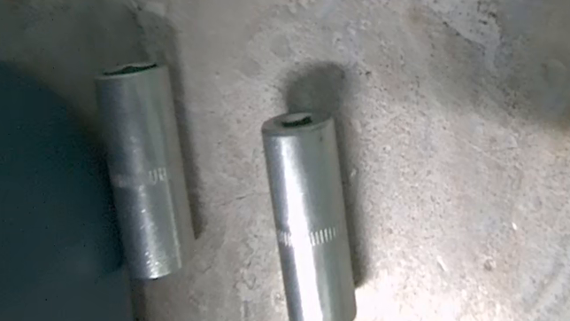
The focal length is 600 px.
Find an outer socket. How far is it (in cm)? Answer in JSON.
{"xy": [302, 152], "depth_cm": 12.9}
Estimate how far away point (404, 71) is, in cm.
13.6
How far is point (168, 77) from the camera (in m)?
0.139
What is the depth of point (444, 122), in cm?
13.7
